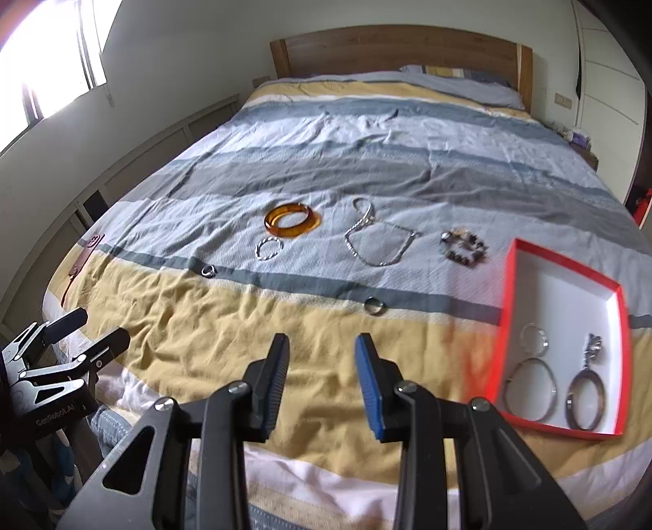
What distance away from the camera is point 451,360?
0.200 metres

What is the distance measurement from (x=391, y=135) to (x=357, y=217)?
0.392 meters

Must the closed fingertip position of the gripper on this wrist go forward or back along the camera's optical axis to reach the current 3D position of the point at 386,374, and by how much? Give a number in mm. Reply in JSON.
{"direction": "back", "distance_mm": 43}

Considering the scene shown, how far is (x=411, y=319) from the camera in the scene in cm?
23.8

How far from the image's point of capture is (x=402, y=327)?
23.4cm

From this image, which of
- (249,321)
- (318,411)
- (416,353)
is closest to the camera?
(318,411)

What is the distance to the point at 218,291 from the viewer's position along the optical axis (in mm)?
303

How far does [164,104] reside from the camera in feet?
3.641

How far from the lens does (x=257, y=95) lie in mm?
1208

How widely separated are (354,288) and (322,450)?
0.559 ft

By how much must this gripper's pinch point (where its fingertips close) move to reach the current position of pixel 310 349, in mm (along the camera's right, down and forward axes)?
(-12, 35, 103)

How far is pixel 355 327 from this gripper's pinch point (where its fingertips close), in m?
0.118

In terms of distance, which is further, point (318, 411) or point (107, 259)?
point (107, 259)

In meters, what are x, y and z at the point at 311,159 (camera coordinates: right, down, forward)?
(-0.024, -0.257, 0.519)

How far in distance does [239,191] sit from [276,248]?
213 mm

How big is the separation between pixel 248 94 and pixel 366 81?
1.172 m

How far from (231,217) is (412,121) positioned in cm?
66.6

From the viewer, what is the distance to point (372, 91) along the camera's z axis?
102.3 centimetres

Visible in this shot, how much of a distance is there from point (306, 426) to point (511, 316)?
20.7cm

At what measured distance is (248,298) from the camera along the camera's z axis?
0.288 m

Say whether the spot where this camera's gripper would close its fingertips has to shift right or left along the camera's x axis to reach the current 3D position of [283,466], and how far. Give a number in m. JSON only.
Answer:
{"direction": "left", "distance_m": 0.033}

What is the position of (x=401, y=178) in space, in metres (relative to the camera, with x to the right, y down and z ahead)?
(0.145, -0.176, 0.419)

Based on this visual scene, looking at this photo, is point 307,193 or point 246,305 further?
point 307,193

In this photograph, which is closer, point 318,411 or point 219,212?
point 318,411

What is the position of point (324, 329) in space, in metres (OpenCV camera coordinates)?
(0.002, 0.055, 0.245)

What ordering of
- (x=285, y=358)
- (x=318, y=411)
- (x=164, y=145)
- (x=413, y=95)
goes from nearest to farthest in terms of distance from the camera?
(x=285, y=358) → (x=318, y=411) → (x=413, y=95) → (x=164, y=145)

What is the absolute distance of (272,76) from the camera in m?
1.501
